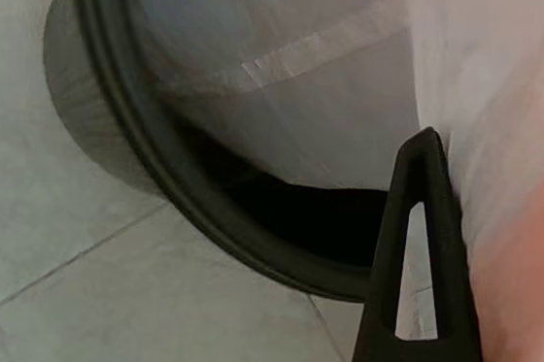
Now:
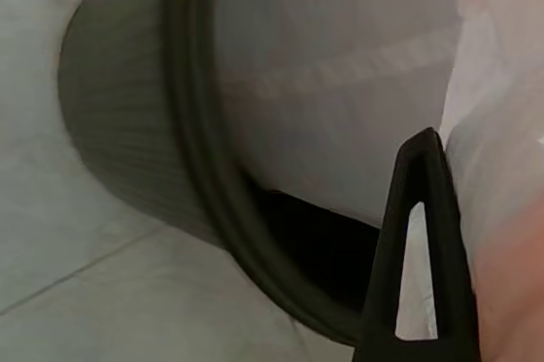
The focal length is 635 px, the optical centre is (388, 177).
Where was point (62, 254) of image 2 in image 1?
[66, 237]
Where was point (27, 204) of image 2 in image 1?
[26, 189]
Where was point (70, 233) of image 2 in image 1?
[72, 215]
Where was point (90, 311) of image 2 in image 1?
[99, 291]
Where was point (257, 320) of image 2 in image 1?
[271, 293]
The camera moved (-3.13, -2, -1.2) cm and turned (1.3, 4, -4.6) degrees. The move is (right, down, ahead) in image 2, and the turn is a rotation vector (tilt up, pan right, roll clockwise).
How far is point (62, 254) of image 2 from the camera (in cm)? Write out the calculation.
In image 1: (66, 237)
Lens distortion: small
Corrected for the turn = (66, 237) rotated by (-1.3, -4, 4.6) degrees = (3, 225)
Parallax in x = 3 - 62 = -59 px
Pixels from centre = 3 - 388 = -385 px
Depth = (focal length * move right - pixels from centre * move ahead) / parallax = (635 * (-3.13) - (-385) * (-1.2)) / (-59) = (-1987.55 - 462) / (-59) = -2449.55 / (-59) = 41.5 cm
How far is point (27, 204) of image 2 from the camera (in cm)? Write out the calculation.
In image 1: (26, 189)
Lens distortion: small
Corrected for the turn = (26, 189) rotated by (-1.3, -4, 4.6) degrees = (-36, 172)
Parallax in x = -36 - 27 = -63 px
Pixels from centre = -36 - 388 = -424 px
Depth = (focal length * move right - pixels from centre * move ahead) / parallax = (635 * (-3.13) - (-424) * (-1.2)) / (-63) = (-1987.55 - 508.8) / (-63) = -2496.35 / (-63) = 39.6 cm
